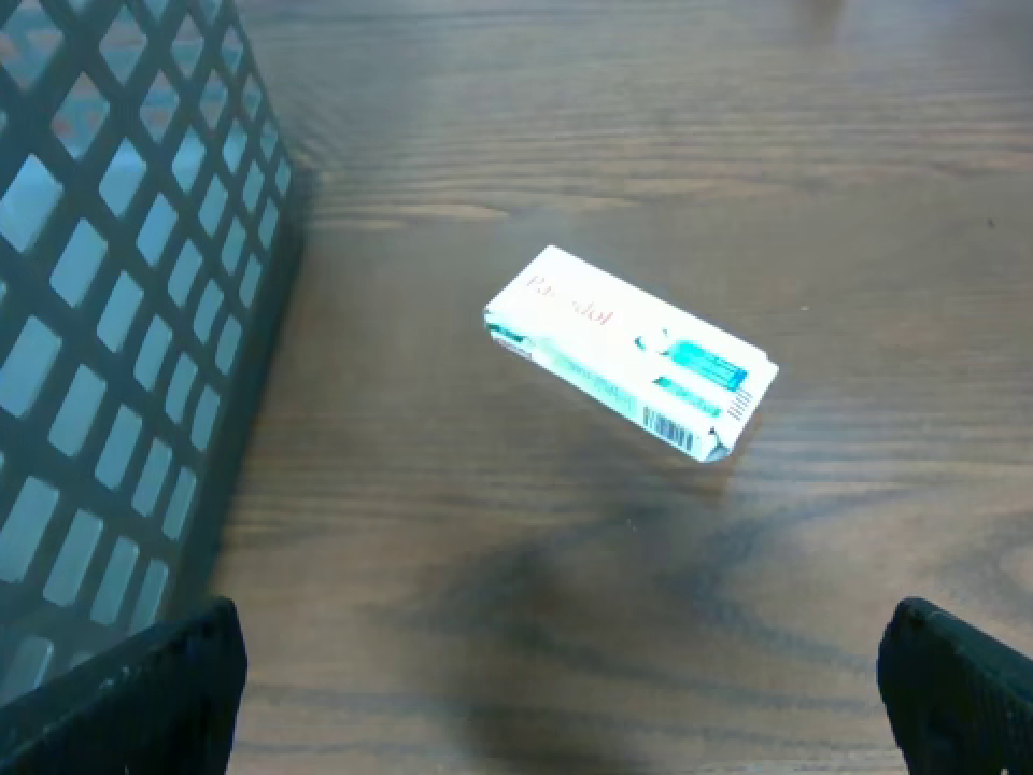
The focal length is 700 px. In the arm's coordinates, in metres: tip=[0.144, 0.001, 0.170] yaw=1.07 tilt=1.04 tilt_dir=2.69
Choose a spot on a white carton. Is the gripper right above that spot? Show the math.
White carton: at (672, 373)
Where the gripper would land: (601, 766)
Error right in the image ≈ 0.034 m
Error up in the image ≈ 0.148 m
Image right, in the arm's axes = (cos(yaw), sin(yaw)) = (cos(1.07), sin(1.07)) = (0.480, 0.877)
Image up, in the arm's axes = (-sin(yaw), cos(yaw)) = (-0.877, 0.480)
Move = error right · image right + error up · image up = 0.034 · (0.480, 0.877) + 0.148 · (-0.877, 0.480) = (-0.113, 0.101) m
Goal = tip + move = (0.144, 0.001) + (-0.113, 0.101) = (0.031, 0.102) m
Distance to move = √((-0.113)² + 0.101²) = 0.152 m
Lined up (within 0.02 m)? 0.152 ≥ 0.02, so no
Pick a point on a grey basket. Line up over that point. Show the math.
Grey basket: at (85, 244)
Where the gripper would land: (601, 766)
Error right in the image ≈ -0.145 m
Error up in the image ≈ 0.123 m
Image right, in the arm's axes = (cos(yaw), sin(yaw)) = (cos(1.07), sin(1.07)) = (0.480, 0.877)
Image up, in the arm's axes = (-sin(yaw), cos(yaw)) = (-0.877, 0.480)
Move = error right · image right + error up · image up = -0.145 · (0.480, 0.877) + 0.123 · (-0.877, 0.480) = (-0.177, -0.068) m
Goal = tip + move = (0.144, 0.001) + (-0.177, -0.068) = (-0.033, -0.067) m
Distance to move = √((-0.177)² + (-0.068)²) = 0.190 m
Already lined up (within 0.02 m)? 0.190 ≥ 0.02, so no
